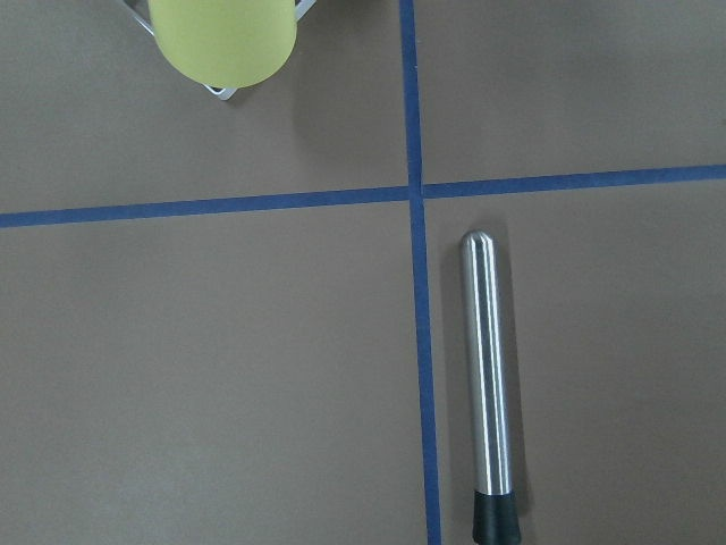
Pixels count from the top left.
The scene depth at the spot at (245, 512) is 378mm.
The spot at (18, 176) sits 375mm from the camera.
The distance between the lens and the spot at (422, 117) is 358mm.
Taking depth into account, the spot at (100, 265) and the spot at (422, 117) are 249mm apart.
The spot at (430, 156) has a depth from the camera of 359mm.
Along the camera's viewing axis, the spot at (680, 370) is 356mm out.
